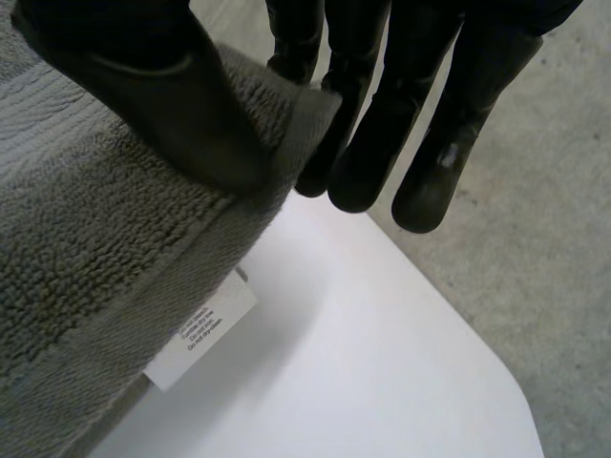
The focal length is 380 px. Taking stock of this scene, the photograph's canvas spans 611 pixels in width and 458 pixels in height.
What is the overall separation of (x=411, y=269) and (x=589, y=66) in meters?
0.290

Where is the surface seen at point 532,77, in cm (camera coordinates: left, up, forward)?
(-25.5, 16.4, 41.3)

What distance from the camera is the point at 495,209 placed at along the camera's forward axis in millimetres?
455

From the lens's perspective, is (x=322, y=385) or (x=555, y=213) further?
(x=555, y=213)

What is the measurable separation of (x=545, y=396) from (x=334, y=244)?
37.2 centimetres

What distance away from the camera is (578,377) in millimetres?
463

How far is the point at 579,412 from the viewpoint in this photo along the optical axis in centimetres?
47.2

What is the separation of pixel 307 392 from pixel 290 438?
29 mm

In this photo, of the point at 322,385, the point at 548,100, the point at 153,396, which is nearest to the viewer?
the point at 153,396

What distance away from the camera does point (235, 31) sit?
0.523m

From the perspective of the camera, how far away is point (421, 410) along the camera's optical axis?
0.262 meters

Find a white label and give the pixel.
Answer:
(201, 329)

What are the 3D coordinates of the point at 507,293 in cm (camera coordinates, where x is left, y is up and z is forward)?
(-25.9, -8.5, 47.2)

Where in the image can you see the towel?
(86, 248)

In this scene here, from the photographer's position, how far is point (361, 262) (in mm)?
371

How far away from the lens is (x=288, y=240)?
11.65 inches

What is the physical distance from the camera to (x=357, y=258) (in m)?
0.373

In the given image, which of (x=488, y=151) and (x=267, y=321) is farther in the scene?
(x=488, y=151)

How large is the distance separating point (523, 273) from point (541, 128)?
17.3 centimetres
